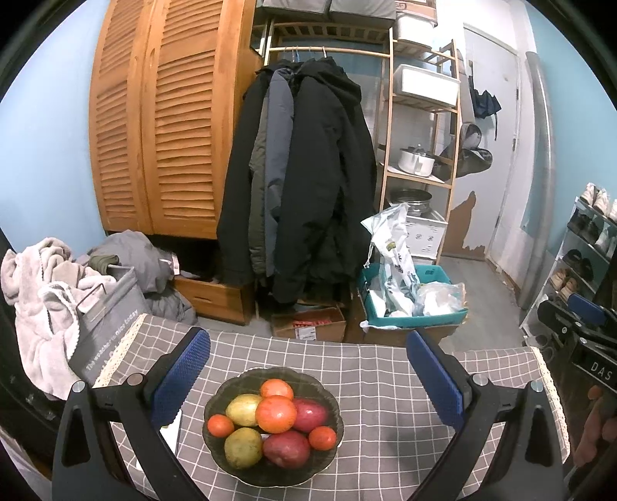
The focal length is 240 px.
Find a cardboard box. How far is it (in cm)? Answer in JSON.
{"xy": [332, 331], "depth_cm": 86.9}
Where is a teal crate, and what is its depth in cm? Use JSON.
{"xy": [427, 273], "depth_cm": 86.5}
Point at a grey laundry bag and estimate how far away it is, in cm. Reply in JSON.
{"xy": [108, 320], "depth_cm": 41.2}
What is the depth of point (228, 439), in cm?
28.7
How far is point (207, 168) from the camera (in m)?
0.679
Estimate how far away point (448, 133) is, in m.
0.898
